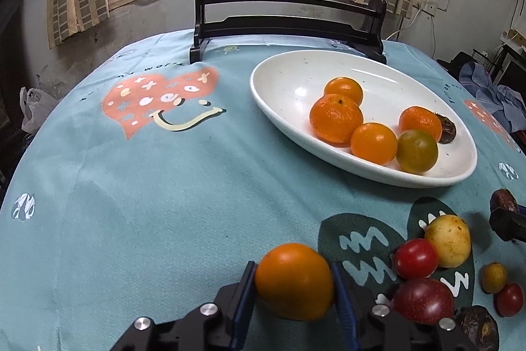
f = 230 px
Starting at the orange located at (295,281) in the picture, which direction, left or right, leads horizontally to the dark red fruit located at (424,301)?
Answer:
Right.
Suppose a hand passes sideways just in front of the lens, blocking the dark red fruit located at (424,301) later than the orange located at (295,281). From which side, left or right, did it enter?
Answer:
Left.
